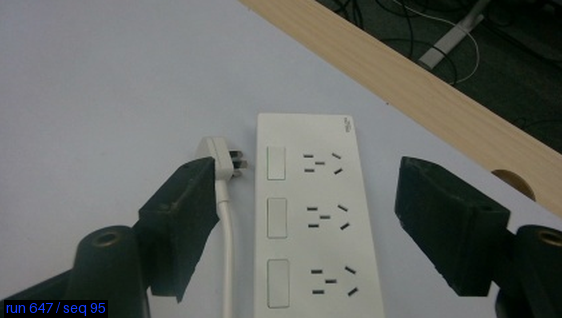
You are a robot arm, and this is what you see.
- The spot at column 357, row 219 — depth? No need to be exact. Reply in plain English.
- About 215 mm.
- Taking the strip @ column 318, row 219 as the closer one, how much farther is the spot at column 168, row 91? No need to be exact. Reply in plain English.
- 72 mm more distance.
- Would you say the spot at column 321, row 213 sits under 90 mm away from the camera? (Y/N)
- N
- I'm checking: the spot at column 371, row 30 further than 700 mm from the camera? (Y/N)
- Y
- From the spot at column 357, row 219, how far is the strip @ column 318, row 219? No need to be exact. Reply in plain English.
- Around 29 mm.
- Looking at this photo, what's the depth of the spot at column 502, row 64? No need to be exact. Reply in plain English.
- It's about 1245 mm away.
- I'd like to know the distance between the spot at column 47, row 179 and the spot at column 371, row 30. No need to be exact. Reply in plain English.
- Approximately 1327 mm.
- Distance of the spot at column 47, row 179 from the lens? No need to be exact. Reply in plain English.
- I'd estimate 235 mm.
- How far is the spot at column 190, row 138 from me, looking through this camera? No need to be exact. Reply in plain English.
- I'd say 262 mm.
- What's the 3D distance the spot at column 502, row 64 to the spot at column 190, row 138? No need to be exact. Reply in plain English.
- It's about 1481 mm.
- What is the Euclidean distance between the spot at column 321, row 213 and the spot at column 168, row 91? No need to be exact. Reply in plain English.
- Approximately 189 mm.
